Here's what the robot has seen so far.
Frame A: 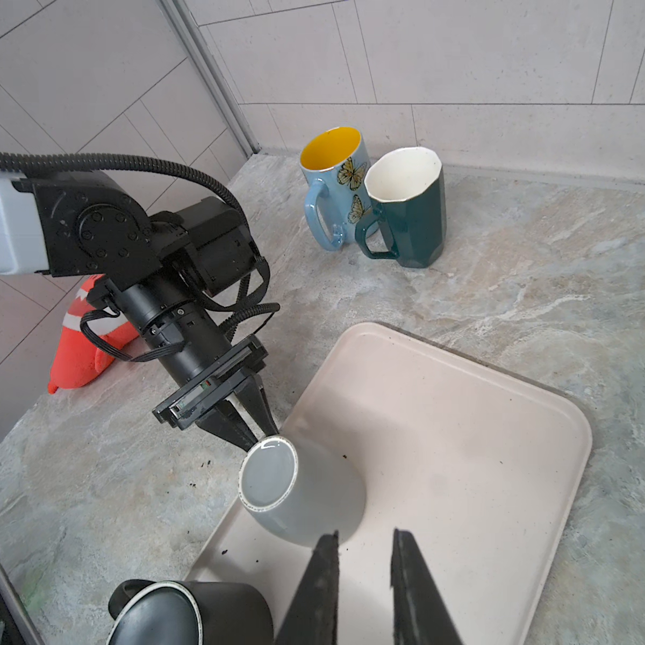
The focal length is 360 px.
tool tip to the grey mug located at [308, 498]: 20.2 cm.
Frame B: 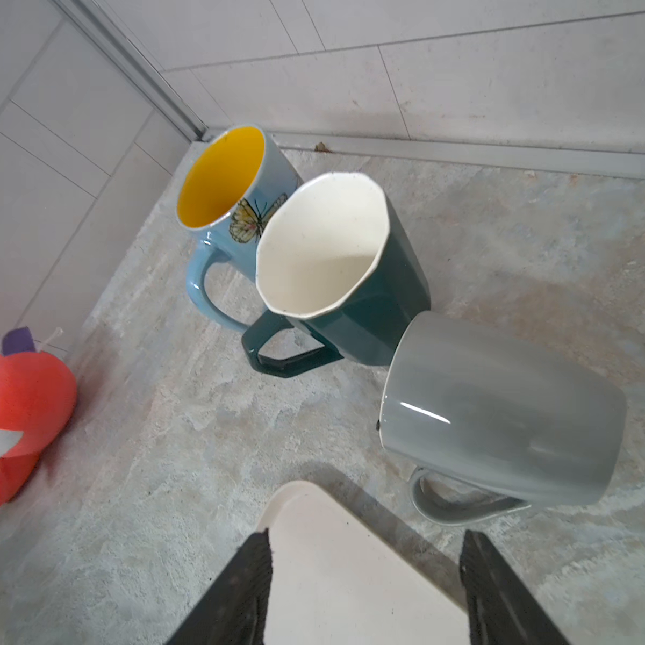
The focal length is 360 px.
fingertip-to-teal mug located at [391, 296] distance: 12.6 cm.
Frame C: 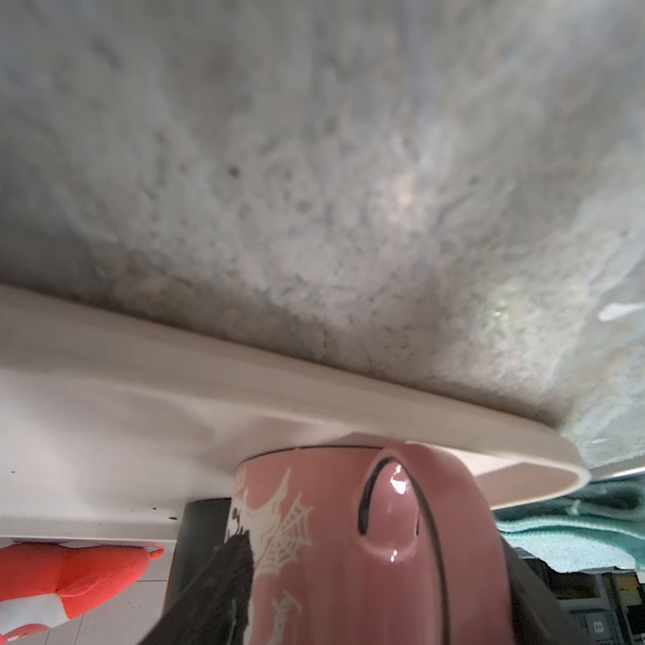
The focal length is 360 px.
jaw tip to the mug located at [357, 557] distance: 0.4 cm.
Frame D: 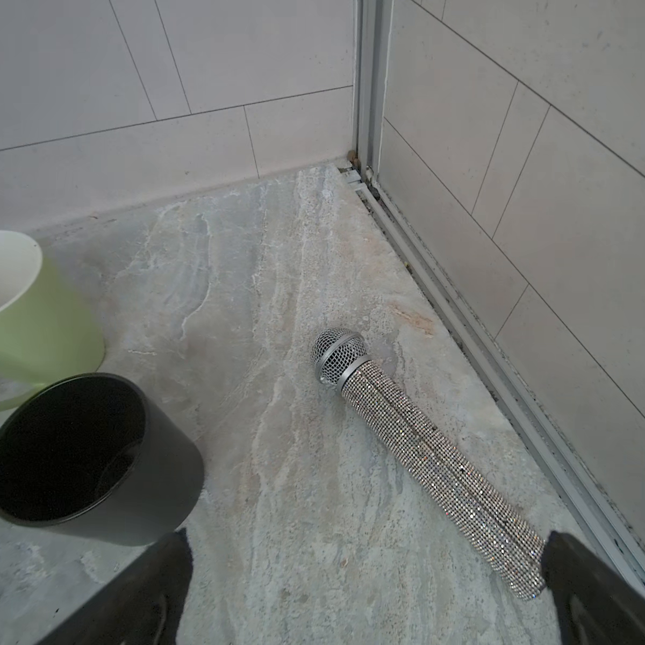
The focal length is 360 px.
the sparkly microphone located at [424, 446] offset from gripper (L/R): 4.6 cm to the right.
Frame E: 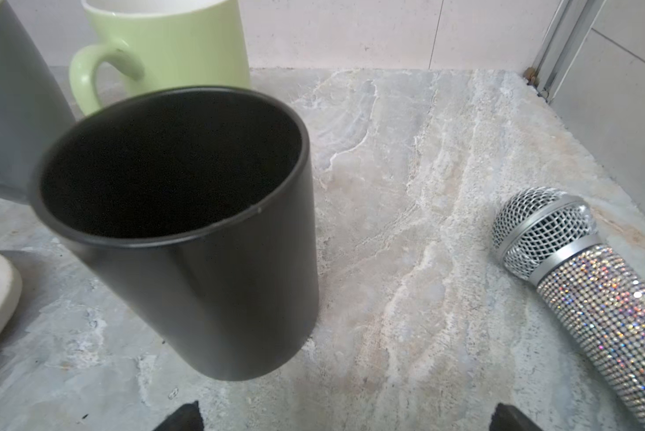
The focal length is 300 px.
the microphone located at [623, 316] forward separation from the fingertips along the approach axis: 4.5 cm.
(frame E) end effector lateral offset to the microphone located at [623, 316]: 12.8 cm to the right.
